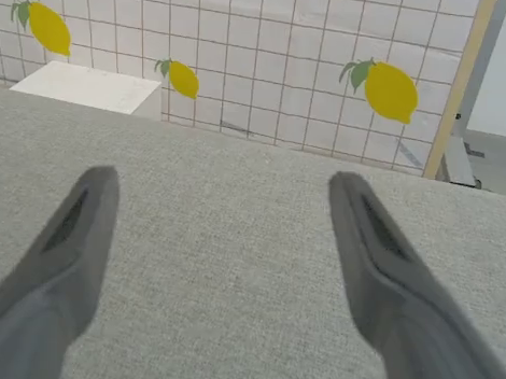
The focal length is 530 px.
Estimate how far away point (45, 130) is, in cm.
33.8
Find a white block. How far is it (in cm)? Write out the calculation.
Pixel: (100, 89)
Edge pixels: (30, 75), (161, 101)
Size in pixels = √((161 − 30)² + (101 − 75)²) = 134 px
True size ≈ 22.4 cm
Distance from the camera = focal length × true size / size in pixels = 530 × 22.4 / 134 = 88.6 cm
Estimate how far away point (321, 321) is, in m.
0.22
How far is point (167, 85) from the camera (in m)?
0.87
